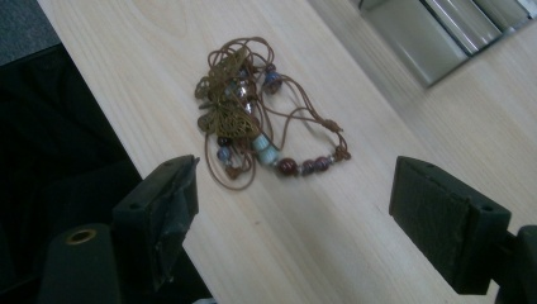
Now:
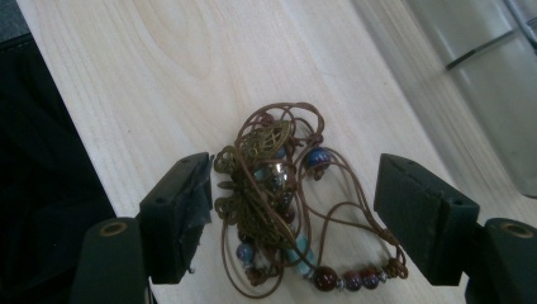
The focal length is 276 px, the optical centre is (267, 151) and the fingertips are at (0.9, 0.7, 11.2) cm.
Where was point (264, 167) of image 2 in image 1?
[230, 81]
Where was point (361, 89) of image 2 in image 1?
[301, 33]
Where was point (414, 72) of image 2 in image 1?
[340, 18]
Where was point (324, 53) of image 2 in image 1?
[272, 11]
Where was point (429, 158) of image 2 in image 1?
[359, 76]
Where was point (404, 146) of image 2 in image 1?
[338, 69]
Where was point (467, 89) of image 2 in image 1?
[379, 24]
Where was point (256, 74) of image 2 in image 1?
[221, 29]
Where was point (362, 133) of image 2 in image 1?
[306, 63]
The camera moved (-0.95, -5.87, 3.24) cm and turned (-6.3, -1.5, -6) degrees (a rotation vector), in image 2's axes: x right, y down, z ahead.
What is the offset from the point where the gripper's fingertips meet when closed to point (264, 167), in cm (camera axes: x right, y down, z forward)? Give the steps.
In image 1: (230, 81)
Lens distortion: small
With the camera's turn undone = (230, 81) rotated by (6.3, 1.5, 6) degrees = (246, 45)
Shift in y = 45 - 167 = -122 px
Pixels from centre = 45 - 151 = -106 px
Depth = (focal length × move down - pixels from centre × move ahead) / shift = (276 × (-5.87) - (-106) × 3.24) / (-122) = (-1620.12 - (-343.44)) / (-122) = -1276.68 / (-122) = 10.5 cm
Right of the camera = (x - centre x) × depth / focal length = (264 - 267) × 10.5 / 276 = -0.1 cm
Down from the camera = (y - centre y) × depth / focal length = (167 - 151) × 10.5 / 276 = 0.6 cm
From the fingertips = (right, down, depth) - fingertips = (-0.1, 0.6, 10.5) - (0.9, 0.7, 11.2) = (-1.0, -0.1, -0.7) cm
If I closed now, would that point be between the fingertips? yes
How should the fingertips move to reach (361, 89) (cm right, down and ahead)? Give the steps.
In image 1: (301, 33)
Lens distortion: small
With the camera's turn undone = (301, 33) rotated by (6.3, 1.5, 6) degrees = (325, 0)
Shift in y = 0 - 89 = -89 px
Pixels from centre = 0 - 151 = -151 px
Depth = (focal length × move down - pixels from centre × move ahead) / shift = (276 × (-5.87) - (-151) × 3.24) / (-89) = (-1620.12 - (-489.24)) / (-89) = -1130.88 / (-89) = 12.7 cm
Right of the camera = (x - centre x) × depth / focal length = (361 - 267) × 12.7 / 276 = 4.3 cm
Down from the camera = (y - centre y) × depth / focal length = (89 - 151) × 12.7 / 276 = -2.9 cm
From the fingertips = (right, down, depth) - fingertips = (4.3, -2.9, 12.7) - (0.9, 0.7, 11.2) = (3.4, -3.6, 1.5) cm
If I closed now, would that point be between the fingertips? no
